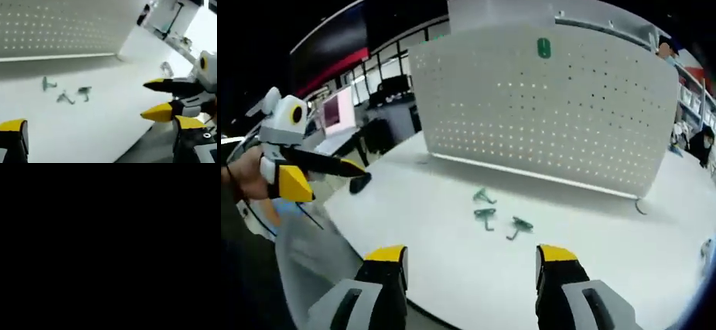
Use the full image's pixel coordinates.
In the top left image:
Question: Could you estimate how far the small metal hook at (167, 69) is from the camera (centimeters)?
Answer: Roughly 88.9 centimeters.

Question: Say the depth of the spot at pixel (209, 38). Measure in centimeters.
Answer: Roughly 395.3 centimeters.

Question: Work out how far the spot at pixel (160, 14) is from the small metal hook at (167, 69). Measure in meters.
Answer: Roughly 4.986 meters.

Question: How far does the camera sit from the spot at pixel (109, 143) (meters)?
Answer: Roughly 0.314 meters.

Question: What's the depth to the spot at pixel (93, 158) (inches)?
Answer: Roughly 10.4 inches.

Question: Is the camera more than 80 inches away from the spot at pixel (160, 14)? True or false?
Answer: True.

